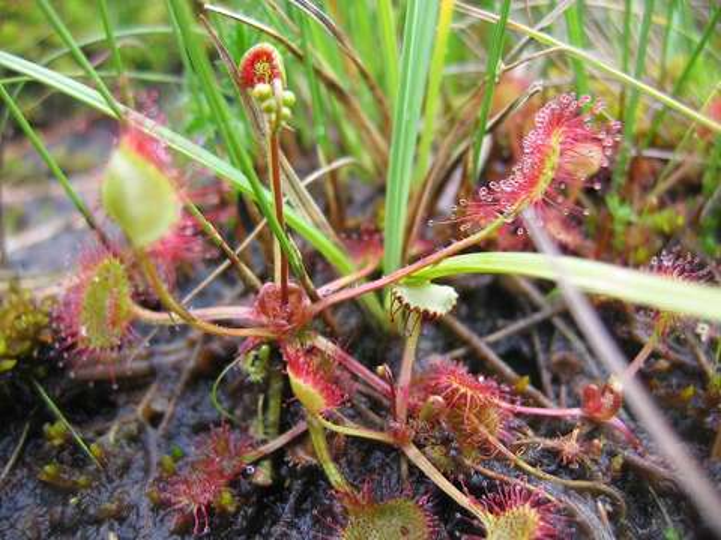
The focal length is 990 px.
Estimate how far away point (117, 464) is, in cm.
11.6
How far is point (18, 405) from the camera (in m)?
0.121
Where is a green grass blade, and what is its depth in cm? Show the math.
Position in the image: (65, 422)
Endpoints: (32, 380), (101, 470)
Size in pixels = sqrt((101 - 32)^2 + (470 - 380)^2) = 113 px
Real size: about 1.3 cm
Distance from the camera = focal length * real size / size in pixels = 990 * 1.3 / 113 = 11.4 cm
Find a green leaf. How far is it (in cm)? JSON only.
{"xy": [138, 198], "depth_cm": 8.6}
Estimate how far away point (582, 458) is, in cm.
10.8
